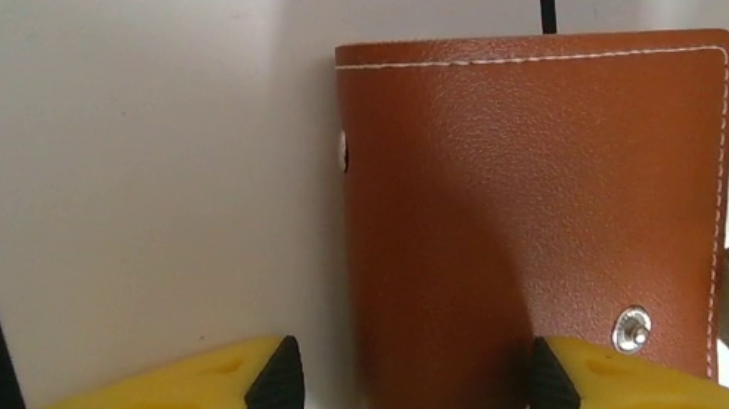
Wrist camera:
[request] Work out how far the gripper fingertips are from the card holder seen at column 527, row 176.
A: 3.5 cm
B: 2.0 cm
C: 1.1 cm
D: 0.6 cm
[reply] A: 3.5 cm
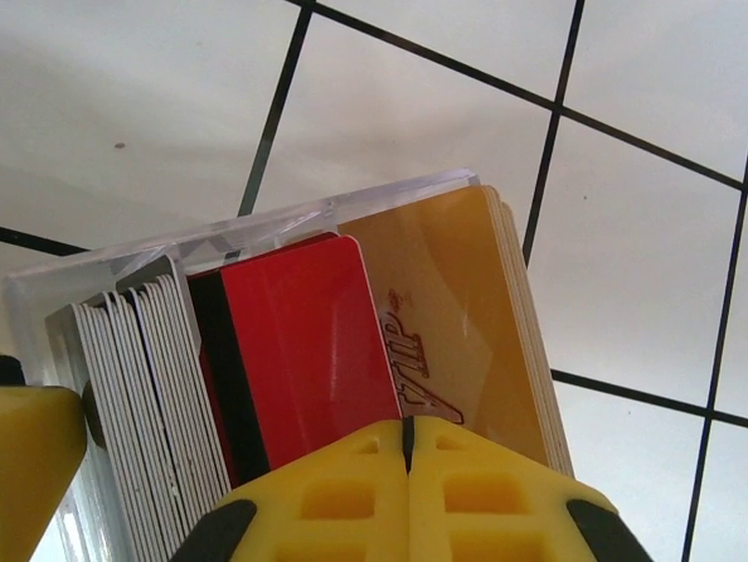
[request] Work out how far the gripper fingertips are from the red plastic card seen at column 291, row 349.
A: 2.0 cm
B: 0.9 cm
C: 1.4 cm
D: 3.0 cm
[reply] D: 3.0 cm
